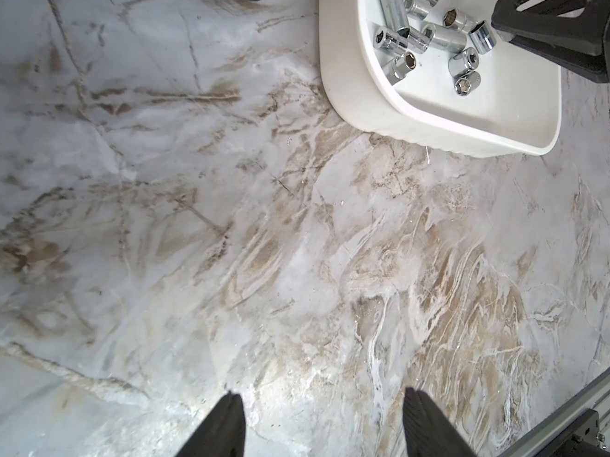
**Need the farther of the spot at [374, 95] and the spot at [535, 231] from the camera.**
the spot at [535, 231]

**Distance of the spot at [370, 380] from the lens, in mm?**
242 mm

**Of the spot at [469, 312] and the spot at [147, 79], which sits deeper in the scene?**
the spot at [469, 312]

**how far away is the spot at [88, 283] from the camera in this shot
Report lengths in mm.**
162 mm

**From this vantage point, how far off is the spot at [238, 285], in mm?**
197 mm

